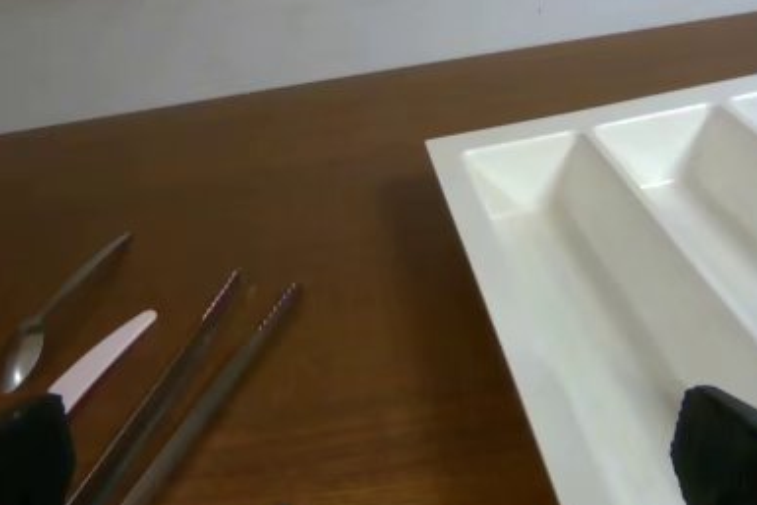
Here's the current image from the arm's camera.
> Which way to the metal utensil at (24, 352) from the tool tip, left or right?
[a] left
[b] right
[a]
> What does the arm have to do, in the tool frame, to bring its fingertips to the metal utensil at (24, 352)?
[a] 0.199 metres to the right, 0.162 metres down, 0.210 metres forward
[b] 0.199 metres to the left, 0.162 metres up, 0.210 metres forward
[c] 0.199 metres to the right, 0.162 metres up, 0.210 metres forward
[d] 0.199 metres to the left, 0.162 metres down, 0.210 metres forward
[d]
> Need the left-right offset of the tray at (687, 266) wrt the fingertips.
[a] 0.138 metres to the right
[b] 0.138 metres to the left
[a]
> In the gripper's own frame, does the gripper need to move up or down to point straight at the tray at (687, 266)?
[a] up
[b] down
[b]
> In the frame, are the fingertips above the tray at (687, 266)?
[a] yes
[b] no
[b]
